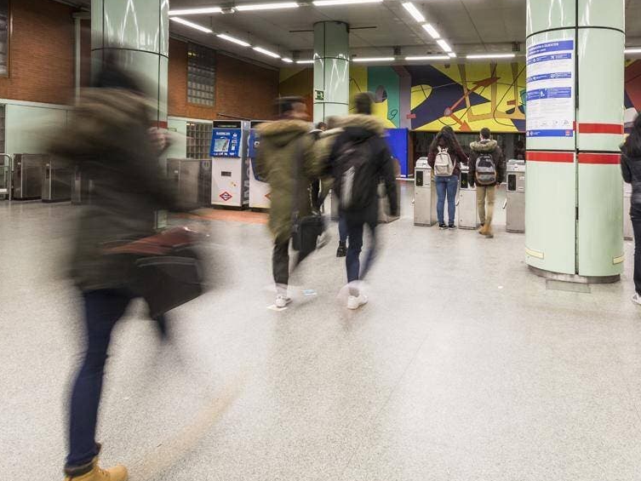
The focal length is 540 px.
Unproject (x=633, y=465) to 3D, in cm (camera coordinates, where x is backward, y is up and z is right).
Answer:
(-191, -85, 118)

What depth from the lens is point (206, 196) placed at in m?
12.3

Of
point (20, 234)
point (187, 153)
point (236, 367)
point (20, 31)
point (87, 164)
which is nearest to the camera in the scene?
point (87, 164)

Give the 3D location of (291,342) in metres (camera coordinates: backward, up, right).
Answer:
(-3.36, -0.64, -0.17)

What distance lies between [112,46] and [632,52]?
18524 millimetres

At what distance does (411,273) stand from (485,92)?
17136 mm

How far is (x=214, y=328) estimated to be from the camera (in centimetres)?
364

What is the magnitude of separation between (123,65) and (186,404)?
59.1 inches

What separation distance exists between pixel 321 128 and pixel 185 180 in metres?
3.46

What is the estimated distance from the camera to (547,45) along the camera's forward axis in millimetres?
4958

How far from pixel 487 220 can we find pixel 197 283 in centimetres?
681

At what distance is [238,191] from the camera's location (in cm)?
1141

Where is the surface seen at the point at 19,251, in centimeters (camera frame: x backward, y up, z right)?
(-653, -13, -345)

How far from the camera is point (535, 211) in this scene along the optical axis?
518 cm

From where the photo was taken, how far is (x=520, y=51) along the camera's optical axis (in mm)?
17178

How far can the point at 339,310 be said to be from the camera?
4.09 m

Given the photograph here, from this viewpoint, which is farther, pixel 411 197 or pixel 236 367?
pixel 411 197

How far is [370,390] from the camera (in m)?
2.64

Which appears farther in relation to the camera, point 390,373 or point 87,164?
point 390,373

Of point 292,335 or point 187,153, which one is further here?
point 187,153

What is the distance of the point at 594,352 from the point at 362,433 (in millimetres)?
1728

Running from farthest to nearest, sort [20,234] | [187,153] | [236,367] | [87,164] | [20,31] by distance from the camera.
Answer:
[187,153] > [20,31] > [20,234] > [236,367] > [87,164]

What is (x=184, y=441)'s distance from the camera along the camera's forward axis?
2191 mm
